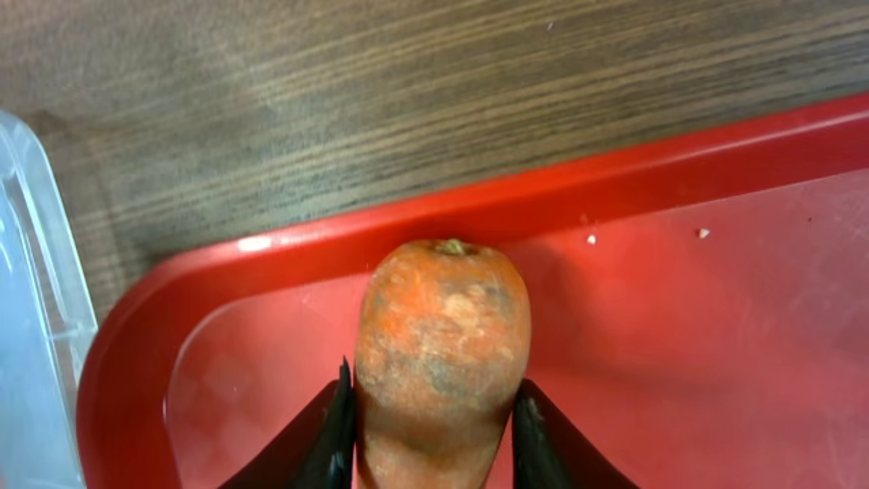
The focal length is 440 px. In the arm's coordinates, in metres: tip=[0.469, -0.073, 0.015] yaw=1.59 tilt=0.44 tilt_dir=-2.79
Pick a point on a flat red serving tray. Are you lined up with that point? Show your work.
Flat red serving tray: pixel (217, 265)
Where the gripper would land: (431, 401)
Gap right in the picture ≈ -0.052 m
Gap up in the picture ≈ 0.028 m
Picture right, in the arm's axes = (cos(yaw), sin(yaw)) = (cos(1.59), sin(1.59)) = (-0.019, 1.000)
Picture up, in the arm's axes = (-sin(yaw), cos(yaw)) = (-1.000, -0.019)
Move = gap right × picture right + gap up × picture up = -0.052 × (-0.019, 1.000) + 0.028 × (-1.000, -0.019) = (-0.027, -0.053) m
Target = tip + move = (0.469, -0.073) + (-0.027, -0.053) = (0.442, -0.126) m
Distance to move = √((-0.027)² + (-0.053)²) = 0.059 m
Lined up (within 0.02 m)? 0.059 ≥ 0.02, so no
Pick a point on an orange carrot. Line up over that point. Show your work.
Orange carrot: pixel (441, 333)
Where the gripper would land: (431, 401)
Gap right in the picture ≈ 0.004 m
Gap up in the picture ≈ 0.018 m
Picture right, in the arm's axes = (cos(yaw), sin(yaw)) = (cos(1.59), sin(1.59)) = (-0.019, 1.000)
Picture up, in the arm's axes = (-sin(yaw), cos(yaw)) = (-1.000, -0.019)
Move = gap right × picture right + gap up × picture up = 0.004 × (-0.019, 1.000) + 0.018 × (-1.000, -0.019) = (-0.018, 0.004) m
Target = tip + move = (0.469, -0.073) + (-0.018, 0.004) = (0.451, -0.069) m
Distance to move = √((-0.018)² + 0.004²) = 0.018 m
Lined up already (within 0.02 m)? 0.018 < 0.02, so yes
